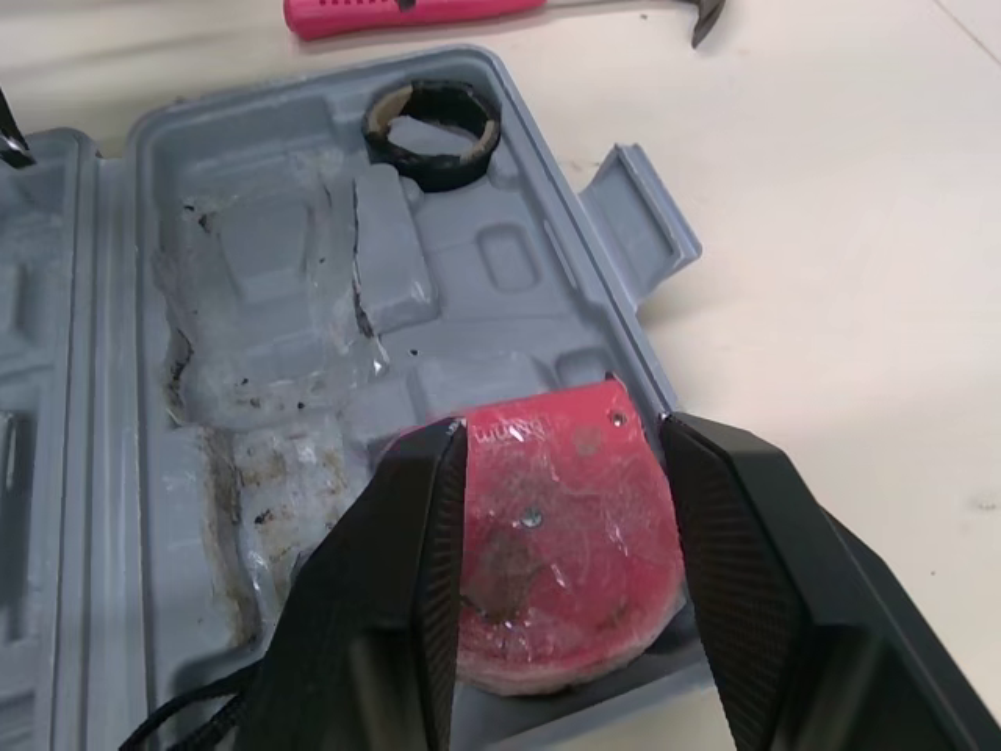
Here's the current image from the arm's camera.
- width of the black tape roll, in cm? A rough figure will do.
- 4 cm.
- camera to the black tape roll distance pls
I need it in cm. A rough figure will do.
- 21 cm.
- how far is the tool case seen at 204,398 from the black tape roll seen at 443,102 in real life
I need it in cm. A rough figure will do.
- 13 cm.
